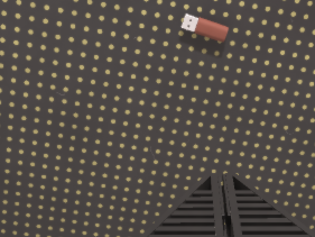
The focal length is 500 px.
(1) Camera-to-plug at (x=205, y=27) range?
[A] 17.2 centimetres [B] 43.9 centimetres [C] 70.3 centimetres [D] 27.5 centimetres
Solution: [B]
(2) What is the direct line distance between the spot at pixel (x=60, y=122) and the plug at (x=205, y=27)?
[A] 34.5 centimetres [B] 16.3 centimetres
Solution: [B]
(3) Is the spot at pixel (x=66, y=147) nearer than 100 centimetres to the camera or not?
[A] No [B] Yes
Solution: [B]
